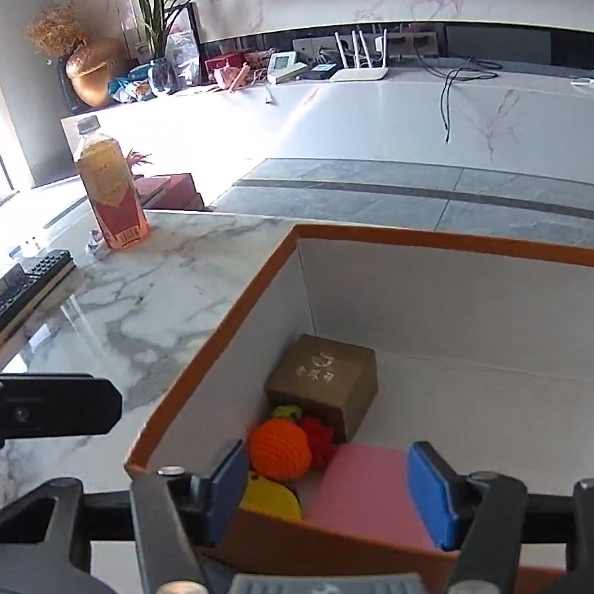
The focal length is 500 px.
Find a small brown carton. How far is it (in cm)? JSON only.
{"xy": [323, 375], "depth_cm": 33.1}
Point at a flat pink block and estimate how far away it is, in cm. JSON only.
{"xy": [371, 497], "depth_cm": 28.9}
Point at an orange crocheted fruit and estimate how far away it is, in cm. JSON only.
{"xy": [279, 450], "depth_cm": 30.2}
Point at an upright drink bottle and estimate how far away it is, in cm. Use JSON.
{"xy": [111, 192], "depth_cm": 58.6}
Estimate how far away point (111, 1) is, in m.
1.874
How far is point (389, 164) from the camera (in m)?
1.725
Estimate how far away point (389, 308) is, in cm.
36.6
